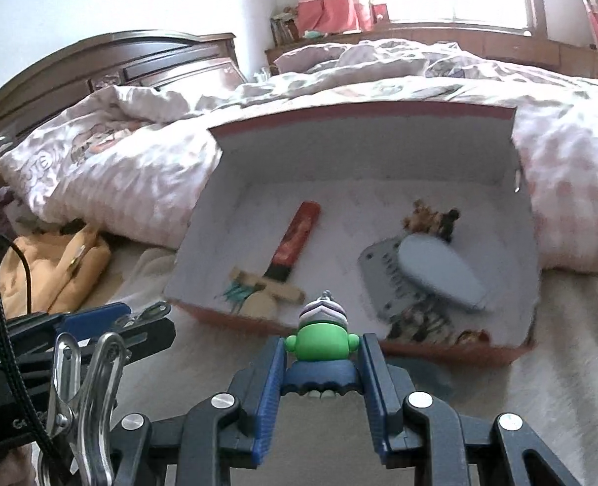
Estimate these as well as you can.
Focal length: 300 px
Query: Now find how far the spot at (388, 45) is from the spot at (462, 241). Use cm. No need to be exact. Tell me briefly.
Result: About 111 cm, straight-line.
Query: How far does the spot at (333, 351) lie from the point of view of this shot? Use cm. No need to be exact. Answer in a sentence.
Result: The camera is 11 cm from the spot at (333, 351).
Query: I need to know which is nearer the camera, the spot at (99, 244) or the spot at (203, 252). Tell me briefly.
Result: Looks like the spot at (203, 252).
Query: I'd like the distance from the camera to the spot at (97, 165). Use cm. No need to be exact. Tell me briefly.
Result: About 49 cm from the camera.
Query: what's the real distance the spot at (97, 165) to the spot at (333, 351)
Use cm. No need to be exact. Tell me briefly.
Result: 60 cm
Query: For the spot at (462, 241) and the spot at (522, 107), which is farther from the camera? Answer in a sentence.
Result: The farther one is the spot at (522, 107).
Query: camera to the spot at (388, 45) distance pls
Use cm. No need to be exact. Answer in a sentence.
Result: The camera is 97 cm from the spot at (388, 45).
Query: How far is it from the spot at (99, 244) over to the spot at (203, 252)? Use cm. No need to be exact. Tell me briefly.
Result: Close to 29 cm.
